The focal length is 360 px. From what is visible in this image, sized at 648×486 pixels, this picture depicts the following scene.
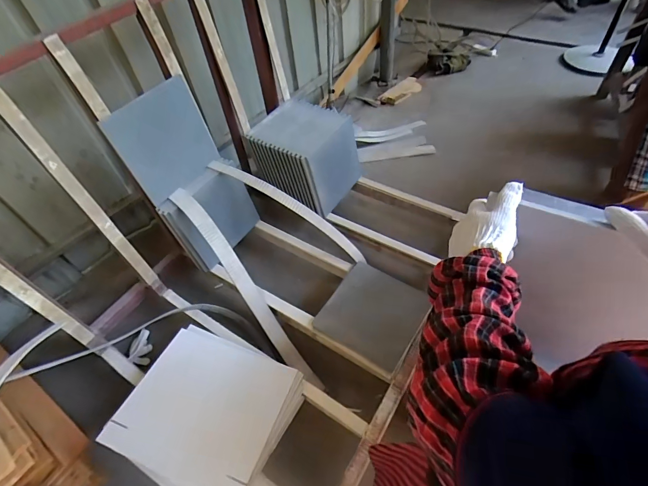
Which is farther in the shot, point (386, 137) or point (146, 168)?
point (386, 137)

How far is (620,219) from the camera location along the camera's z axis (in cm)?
43.0

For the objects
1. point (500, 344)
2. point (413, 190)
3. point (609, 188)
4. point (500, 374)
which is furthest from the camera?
point (413, 190)

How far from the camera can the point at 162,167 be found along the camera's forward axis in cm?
119.1

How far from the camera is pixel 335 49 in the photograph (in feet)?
6.92

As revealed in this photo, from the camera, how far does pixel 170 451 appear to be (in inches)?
36.25

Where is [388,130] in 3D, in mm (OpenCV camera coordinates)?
(369, -648, 2076)

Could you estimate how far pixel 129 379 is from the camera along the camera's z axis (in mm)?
1205

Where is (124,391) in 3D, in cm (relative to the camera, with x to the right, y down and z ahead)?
(-70.0, 52.0, 126.5)

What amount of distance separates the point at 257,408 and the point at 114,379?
598mm

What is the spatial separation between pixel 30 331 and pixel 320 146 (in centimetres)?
149.8

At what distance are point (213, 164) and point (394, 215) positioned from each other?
84.5 cm

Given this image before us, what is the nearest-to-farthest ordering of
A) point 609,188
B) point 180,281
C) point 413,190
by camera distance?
1. point 609,188
2. point 180,281
3. point 413,190

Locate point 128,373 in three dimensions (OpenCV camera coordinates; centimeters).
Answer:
(-65.3, 43.6, 120.7)

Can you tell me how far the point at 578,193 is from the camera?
1825 mm

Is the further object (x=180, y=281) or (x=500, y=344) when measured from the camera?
(x=180, y=281)

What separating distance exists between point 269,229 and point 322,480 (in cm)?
91.1

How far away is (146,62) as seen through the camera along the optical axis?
1.49 metres

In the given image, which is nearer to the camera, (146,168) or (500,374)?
(500,374)

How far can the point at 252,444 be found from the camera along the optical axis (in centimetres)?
96.1

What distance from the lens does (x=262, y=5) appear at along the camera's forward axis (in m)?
1.46

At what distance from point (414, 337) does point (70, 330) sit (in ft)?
3.47

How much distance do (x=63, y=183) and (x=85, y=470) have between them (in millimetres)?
844
